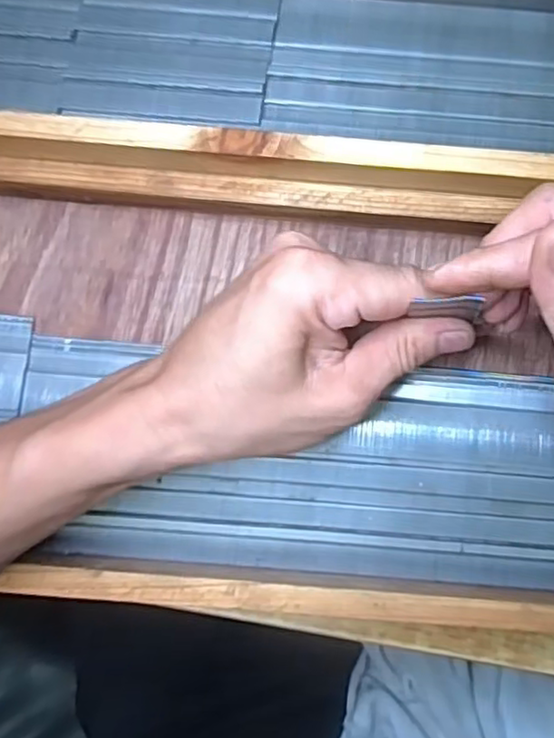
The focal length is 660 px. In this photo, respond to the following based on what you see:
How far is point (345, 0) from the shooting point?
0.316 m

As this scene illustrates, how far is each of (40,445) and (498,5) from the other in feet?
0.938

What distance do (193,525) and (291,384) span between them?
0.411 ft

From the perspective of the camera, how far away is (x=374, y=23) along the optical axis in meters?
0.312

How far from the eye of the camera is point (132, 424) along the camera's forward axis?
26.4cm

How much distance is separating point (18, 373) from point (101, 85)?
0.148 metres

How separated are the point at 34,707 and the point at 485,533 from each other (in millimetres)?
594

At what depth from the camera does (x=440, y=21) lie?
305 mm

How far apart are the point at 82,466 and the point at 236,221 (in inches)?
5.90

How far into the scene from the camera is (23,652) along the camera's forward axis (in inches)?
30.21

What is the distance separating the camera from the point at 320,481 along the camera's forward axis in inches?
13.21

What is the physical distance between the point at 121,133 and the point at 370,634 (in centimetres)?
26.1

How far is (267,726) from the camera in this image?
0.514 meters

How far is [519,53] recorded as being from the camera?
0.295m

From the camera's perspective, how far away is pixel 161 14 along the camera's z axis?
0.327 m

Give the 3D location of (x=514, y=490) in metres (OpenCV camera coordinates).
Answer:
(0.120, 0.059, 0.319)

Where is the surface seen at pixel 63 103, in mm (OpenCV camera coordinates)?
(-98, -130, 331)

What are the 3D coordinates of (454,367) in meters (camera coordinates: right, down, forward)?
(0.094, -0.002, 0.330)
